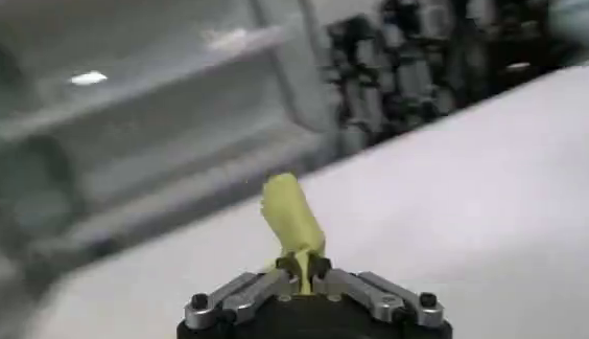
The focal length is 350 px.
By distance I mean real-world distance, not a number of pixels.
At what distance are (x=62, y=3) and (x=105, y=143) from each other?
0.49m

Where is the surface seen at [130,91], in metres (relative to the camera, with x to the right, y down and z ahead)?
(-0.480, -0.226, 0.990)

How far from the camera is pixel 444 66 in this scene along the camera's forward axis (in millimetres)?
1617

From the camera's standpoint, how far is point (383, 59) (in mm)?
1355

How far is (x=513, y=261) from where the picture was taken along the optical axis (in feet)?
1.17

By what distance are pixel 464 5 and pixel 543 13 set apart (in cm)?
30.1

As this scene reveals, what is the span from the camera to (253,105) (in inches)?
57.60

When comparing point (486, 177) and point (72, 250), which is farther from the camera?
point (72, 250)

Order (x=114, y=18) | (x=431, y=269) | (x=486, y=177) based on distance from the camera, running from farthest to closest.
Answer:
(x=114, y=18) → (x=486, y=177) → (x=431, y=269)

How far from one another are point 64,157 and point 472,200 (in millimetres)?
1389

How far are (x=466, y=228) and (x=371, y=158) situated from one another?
29.3 cm

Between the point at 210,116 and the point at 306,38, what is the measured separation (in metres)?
0.57

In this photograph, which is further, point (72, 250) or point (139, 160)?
point (139, 160)

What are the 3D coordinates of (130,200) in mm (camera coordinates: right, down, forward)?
(-589, 111, 1207)

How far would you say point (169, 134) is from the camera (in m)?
1.39

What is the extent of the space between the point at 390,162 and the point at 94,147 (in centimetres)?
116.5

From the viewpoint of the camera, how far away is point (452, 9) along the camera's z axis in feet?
4.81

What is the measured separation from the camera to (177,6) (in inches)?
51.91

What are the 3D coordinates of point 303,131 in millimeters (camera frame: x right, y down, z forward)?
(32, -141, 1299)

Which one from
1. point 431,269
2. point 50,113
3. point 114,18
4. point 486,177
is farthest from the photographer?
point 114,18

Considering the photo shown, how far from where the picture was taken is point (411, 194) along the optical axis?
53.4 centimetres

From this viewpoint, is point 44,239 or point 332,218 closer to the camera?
point 332,218

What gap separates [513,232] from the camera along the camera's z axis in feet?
1.29
